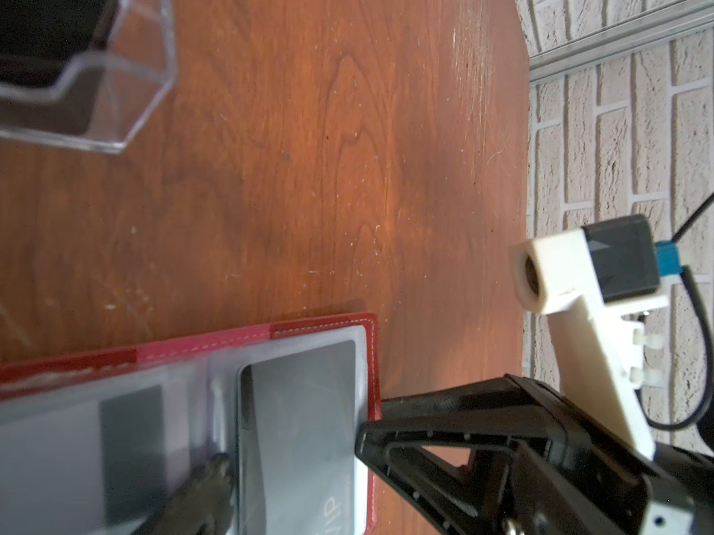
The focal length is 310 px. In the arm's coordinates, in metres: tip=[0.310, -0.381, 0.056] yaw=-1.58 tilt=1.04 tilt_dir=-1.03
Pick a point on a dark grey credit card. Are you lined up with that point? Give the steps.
Dark grey credit card: pixel (297, 431)
Where the gripper would land if lowered vertically: (295, 438)
Gap right in the image ≈ 0.001 m
Gap up in the image ≈ 0.003 m
Image right, in the arm's axes = (cos(yaw), sin(yaw)) = (cos(-1.58), sin(-1.58)) = (-0.009, -1.000)
Image up, in the arm's axes = (-sin(yaw), cos(yaw)) = (1.000, -0.009)
Move = gap right × image right + gap up × image up = 0.001 × (-0.009, -1.000) + 0.003 × (1.000, -0.009) = (0.003, -0.001) m
Target = tip + move = (0.310, -0.381) + (0.003, -0.001) = (0.313, -0.382) m
Distance to move = √(0.003² + (-0.001)²) = 0.003 m
Lined up (within 0.02 m)? 0.003 < 0.02, so yes
